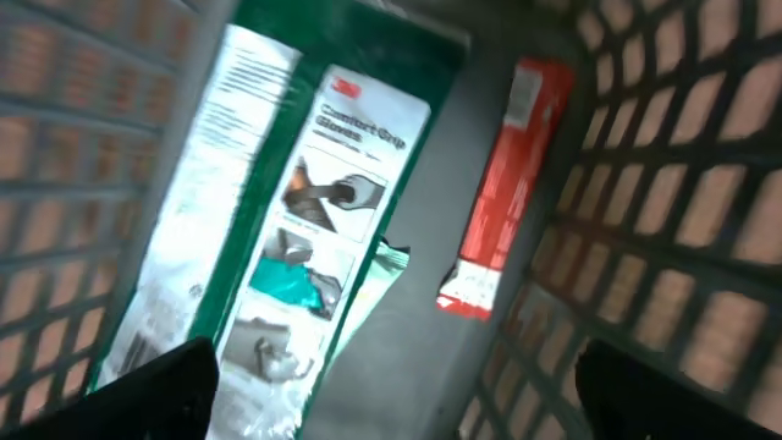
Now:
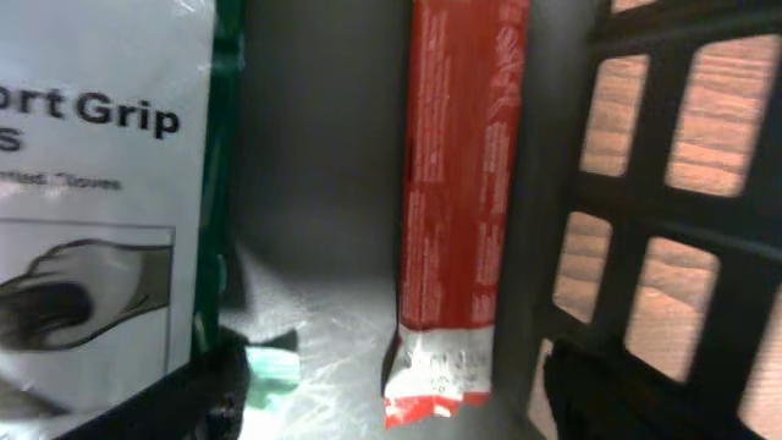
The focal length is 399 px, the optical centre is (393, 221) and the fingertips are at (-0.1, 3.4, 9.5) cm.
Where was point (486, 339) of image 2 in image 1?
[495, 277]
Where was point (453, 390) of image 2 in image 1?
[472, 300]
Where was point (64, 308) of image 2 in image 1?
[347, 195]
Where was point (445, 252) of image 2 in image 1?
[487, 228]
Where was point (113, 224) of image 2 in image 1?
[372, 173]
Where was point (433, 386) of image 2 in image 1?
[463, 293]
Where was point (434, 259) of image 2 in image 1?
[481, 229]
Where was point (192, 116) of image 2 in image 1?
[409, 144]
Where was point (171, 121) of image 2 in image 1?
[402, 144]
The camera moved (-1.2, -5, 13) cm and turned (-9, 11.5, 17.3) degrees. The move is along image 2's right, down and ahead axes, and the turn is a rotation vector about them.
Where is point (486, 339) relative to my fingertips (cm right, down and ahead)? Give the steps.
Same point in image 1: (495, 277)
Lens distortion: small
Without the rotation = (495, 277) rotated by (9, -11.5, -17.3) degrees = (416, 194)
Parallax in y = 194 - 339 = -145 px
Pixels from centre = 194 - 221 = -27 px
Depth = (focal length * move down - pixels from centre * move ahead) / parallax = (399 * (-5) - (-27) * 13) / (-145) = (-1995 - (-351)) / (-145) = -1644 / (-145) = 11.3 cm
Right of the camera = (x - centre x) * depth / focal length = (486 - 393) * 11.3 / 399 = 2.6 cm
Down from the camera = (y - centre y) * depth / focal length = (339 - 221) * 11.3 / 399 = 3.3 cm
Offset = (right, down, depth) - fingertips = (2.6, 3.3, 11.3) - (-0.1, 3.4, 9.5) = (2.7, -0.1, 1.8) cm
Would closing now pinch that exact spot? no
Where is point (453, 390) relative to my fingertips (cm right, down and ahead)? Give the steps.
Same point in image 1: (472, 300)
Lens distortion: small
Without the rotation = (472, 300) rotated by (9, -11.5, -17.3) degrees = (401, 222)
Parallax in y = 222 - 390 = -168 px
Pixels from centre = 222 - 221 = 1 px
Depth = (focal length * move down - pixels from centre * move ahead) / parallax = (399 * (-5) - 1 * 13) / (-168) = (-1995 - 13) / (-168) = -2008 / (-168) = 12.0 cm
Right of the camera = (x - centre x) * depth / focal length = (453 - 393) * 12.0 / 399 = 1.8 cm
Down from the camera = (y - centre y) * depth / focal length = (390 - 221) * 12.0 / 399 = 5.1 cm
Offset = (right, down, depth) - fingertips = (1.8, 5.1, 12.0) - (-0.1, 3.4, 9.5) = (1.9, 1.7, 2.5) cm
Would closing now pinch that exact spot? no
